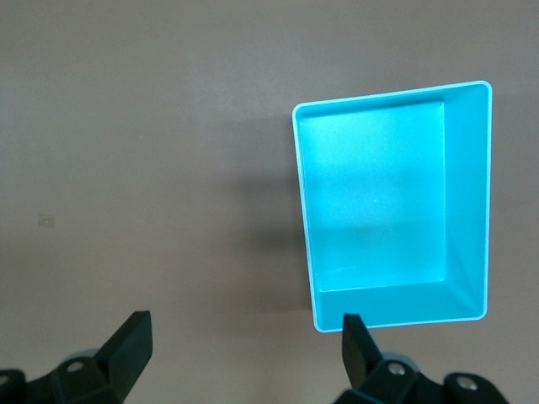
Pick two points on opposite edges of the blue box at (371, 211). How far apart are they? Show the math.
Physical span ≈ 25.7 cm
Edge pixels: (303, 218), (488, 199)
Span in pixels = √((488 − 303)² + (218 − 199)²) = 186 px
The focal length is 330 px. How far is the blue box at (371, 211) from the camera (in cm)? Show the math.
Distance from the camera = focal length × physical span ÷ span in pixels = 330 × 25.7 ÷ 186 = 45.6 cm
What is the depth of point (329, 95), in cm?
49.1
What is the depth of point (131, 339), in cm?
12.8
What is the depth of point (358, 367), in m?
0.12
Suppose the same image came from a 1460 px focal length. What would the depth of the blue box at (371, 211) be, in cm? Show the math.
Distance from the camera = focal length × physical span ÷ span in pixels = 1460 × 25.7 ÷ 186 = 201.7 cm
